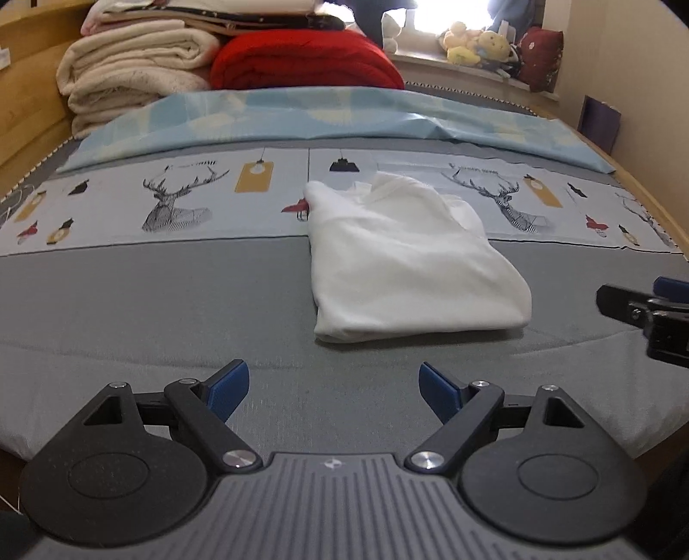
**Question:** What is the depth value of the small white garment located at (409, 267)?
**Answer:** 331 millimetres

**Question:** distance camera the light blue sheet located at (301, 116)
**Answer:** 722 millimetres

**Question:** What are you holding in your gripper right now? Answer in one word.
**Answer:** Nothing

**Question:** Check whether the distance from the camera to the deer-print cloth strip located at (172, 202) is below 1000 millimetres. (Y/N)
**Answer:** Y

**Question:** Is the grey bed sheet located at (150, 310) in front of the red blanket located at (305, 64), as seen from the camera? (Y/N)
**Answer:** Y

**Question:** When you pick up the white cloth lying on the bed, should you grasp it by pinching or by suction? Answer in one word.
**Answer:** Pinching

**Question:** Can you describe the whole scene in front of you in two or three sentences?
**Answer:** I'm looking over a bed with a grey cover, a printed band of deer and lamps across it, and a rumpled white cloth lying in the middle. Folded bedding, including red and cream pieces, is piled at the far end, with soft toys on a ledge near a window. Another dark gripper arm pokes in from the right.

